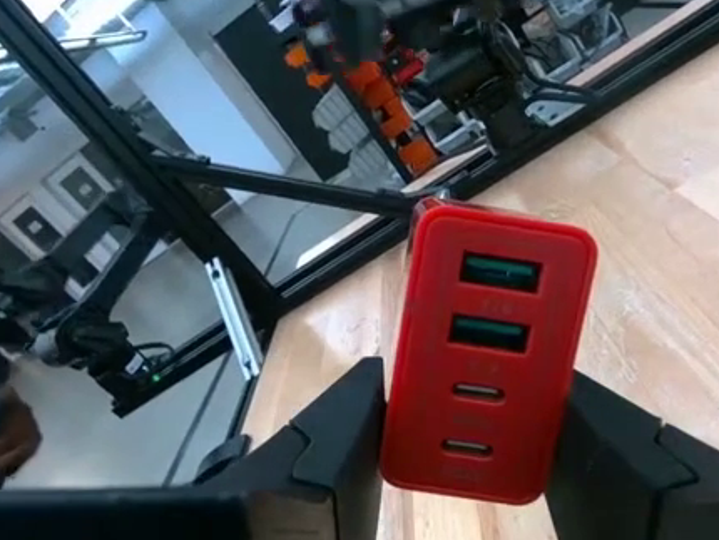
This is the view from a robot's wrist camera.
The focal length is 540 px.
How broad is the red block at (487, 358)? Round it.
3 centimeters

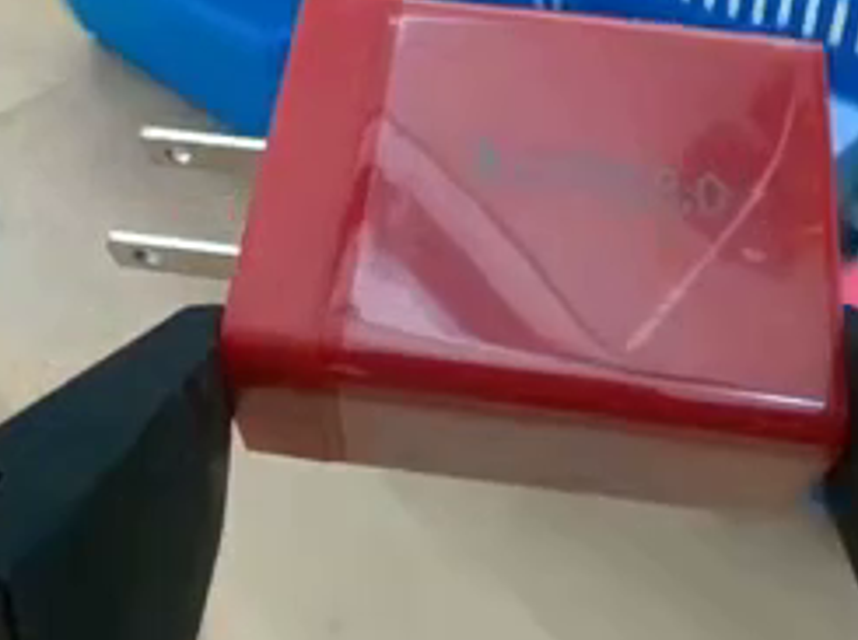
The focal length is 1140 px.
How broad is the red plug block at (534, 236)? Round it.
5 centimeters

